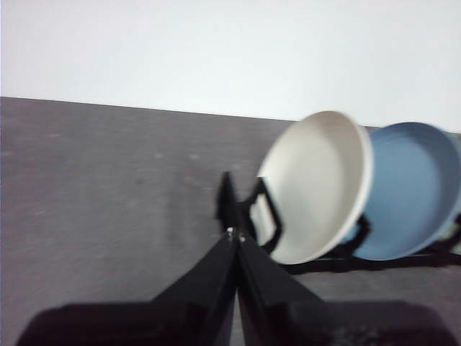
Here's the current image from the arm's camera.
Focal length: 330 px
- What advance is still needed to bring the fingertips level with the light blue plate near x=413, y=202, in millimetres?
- 270 millimetres
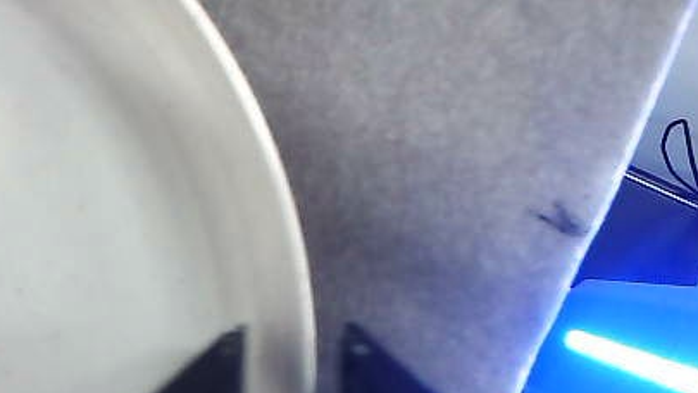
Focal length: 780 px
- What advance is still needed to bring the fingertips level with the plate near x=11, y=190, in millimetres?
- 22 millimetres
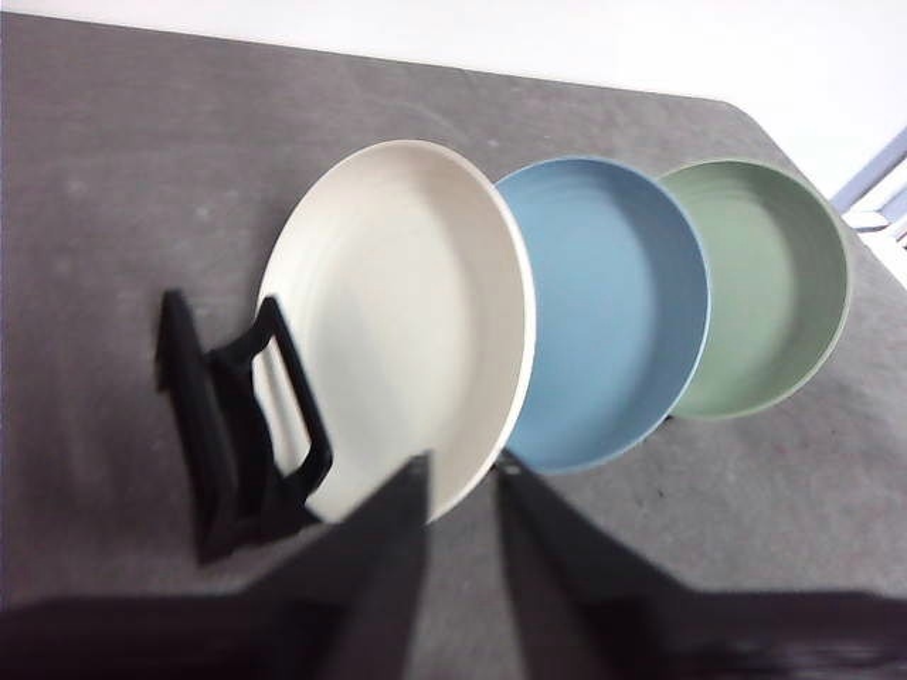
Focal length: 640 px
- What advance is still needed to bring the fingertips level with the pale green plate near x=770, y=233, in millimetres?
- 362 millimetres
